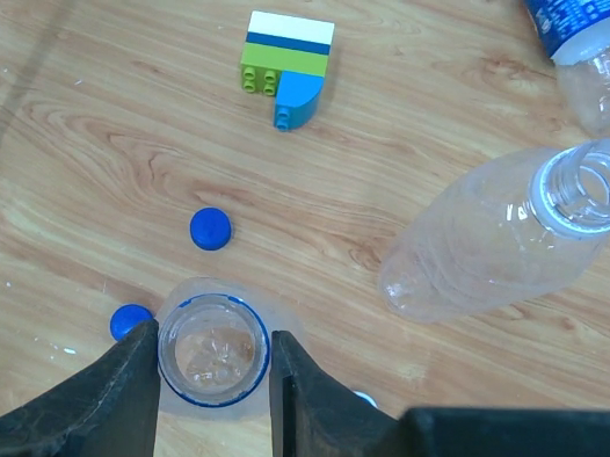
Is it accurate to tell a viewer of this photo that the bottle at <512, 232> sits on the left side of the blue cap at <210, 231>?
No

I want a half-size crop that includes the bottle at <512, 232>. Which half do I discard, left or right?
Left

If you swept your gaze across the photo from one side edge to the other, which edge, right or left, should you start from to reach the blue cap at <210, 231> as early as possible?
Left

